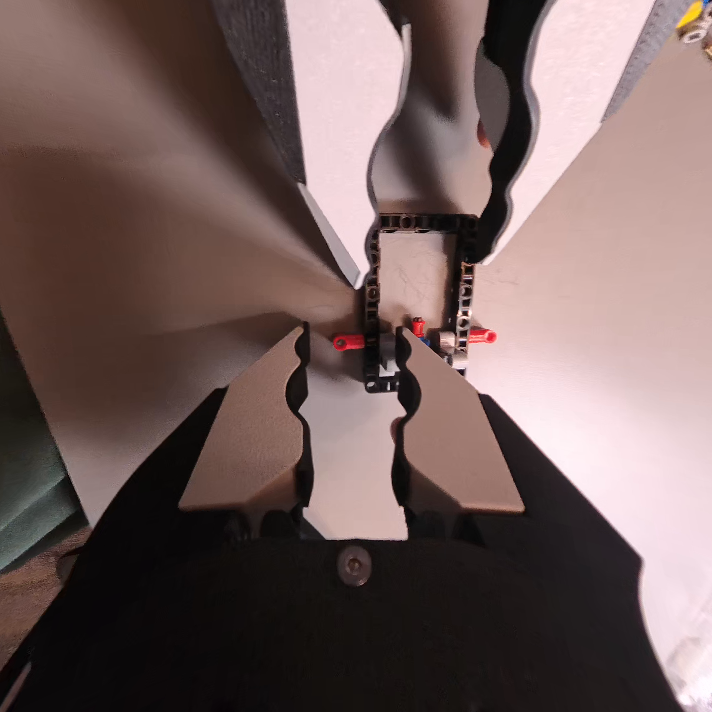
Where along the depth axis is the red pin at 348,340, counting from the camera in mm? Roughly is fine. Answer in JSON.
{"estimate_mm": 152}
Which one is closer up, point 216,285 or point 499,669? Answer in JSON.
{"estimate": "point 499,669"}
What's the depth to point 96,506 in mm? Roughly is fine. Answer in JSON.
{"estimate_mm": 168}
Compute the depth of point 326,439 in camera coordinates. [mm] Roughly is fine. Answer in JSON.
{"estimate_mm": 176}
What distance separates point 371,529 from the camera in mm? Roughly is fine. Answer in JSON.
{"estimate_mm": 200}
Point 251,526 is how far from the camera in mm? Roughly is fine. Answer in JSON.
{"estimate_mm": 65}
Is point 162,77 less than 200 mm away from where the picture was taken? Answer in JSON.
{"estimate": true}
